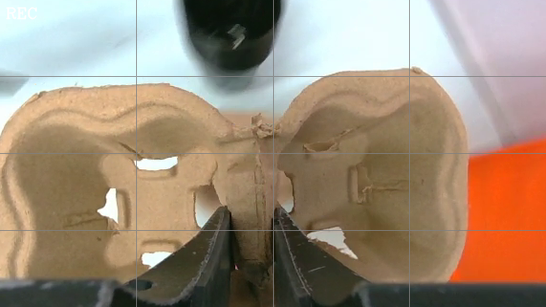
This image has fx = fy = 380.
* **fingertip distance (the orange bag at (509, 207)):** 27.4 centimetres
